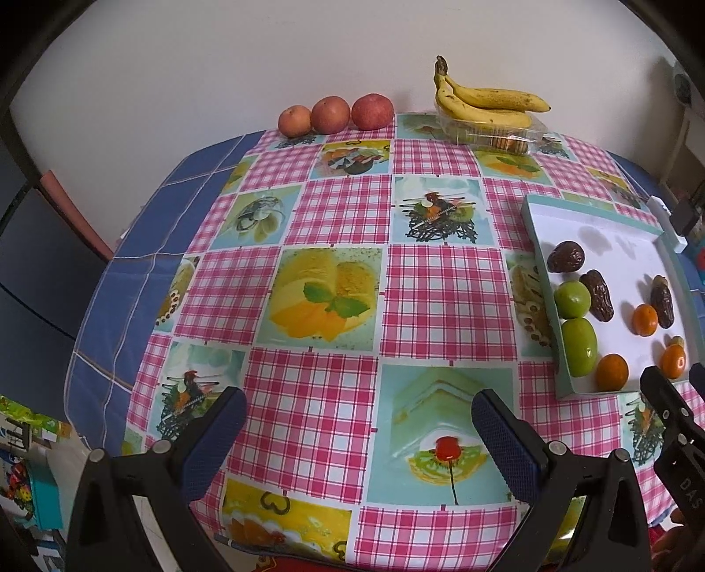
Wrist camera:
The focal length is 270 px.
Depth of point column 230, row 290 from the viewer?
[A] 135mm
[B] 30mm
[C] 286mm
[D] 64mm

[C]

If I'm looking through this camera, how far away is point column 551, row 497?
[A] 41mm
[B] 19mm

[A]

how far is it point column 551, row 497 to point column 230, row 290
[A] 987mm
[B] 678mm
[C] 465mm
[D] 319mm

[D]

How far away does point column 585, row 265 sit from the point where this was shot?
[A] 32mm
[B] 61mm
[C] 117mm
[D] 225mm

[D]

